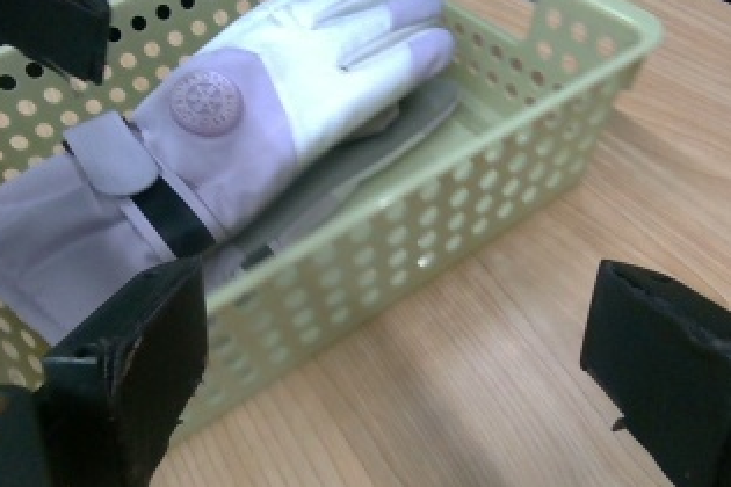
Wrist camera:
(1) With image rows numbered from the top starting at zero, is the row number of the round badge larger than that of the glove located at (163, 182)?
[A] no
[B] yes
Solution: [A] no
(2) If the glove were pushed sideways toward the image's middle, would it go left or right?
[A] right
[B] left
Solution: [A] right
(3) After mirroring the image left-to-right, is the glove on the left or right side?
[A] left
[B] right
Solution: [B] right
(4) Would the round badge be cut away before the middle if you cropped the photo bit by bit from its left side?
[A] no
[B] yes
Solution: [B] yes
